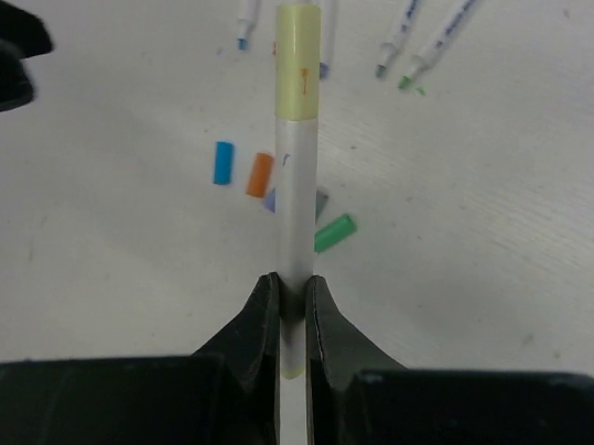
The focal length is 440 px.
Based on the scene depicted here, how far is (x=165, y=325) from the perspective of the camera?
32.7 centimetres

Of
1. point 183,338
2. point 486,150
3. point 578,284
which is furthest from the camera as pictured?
point 183,338

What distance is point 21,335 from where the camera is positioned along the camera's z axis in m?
0.386

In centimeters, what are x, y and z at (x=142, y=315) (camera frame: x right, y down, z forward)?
(-12.0, 7.2, 33.6)

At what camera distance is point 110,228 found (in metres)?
0.358

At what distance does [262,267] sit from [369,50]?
16.3cm

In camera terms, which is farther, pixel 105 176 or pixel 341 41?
pixel 105 176

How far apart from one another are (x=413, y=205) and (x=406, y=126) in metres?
0.051

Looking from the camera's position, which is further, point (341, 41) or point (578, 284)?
point (341, 41)

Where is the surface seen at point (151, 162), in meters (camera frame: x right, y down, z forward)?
(-0.117, -0.049, 0.348)

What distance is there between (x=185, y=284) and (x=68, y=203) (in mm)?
146

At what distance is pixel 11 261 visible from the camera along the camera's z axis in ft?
1.315

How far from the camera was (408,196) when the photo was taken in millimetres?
268

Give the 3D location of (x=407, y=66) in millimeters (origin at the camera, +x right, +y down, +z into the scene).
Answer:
(71, -100, 276)

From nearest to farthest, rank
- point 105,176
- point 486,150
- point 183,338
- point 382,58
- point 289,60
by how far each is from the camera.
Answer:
point 289,60
point 486,150
point 382,58
point 183,338
point 105,176

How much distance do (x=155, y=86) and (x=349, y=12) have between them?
0.168m

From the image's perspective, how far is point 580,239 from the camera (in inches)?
9.09

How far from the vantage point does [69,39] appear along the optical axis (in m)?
0.402

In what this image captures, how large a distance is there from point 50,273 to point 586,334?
0.401 meters

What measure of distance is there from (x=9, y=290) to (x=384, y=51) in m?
0.386

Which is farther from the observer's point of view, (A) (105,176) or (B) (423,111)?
(A) (105,176)

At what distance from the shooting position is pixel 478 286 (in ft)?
0.812

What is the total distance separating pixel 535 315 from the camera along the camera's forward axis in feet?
0.772
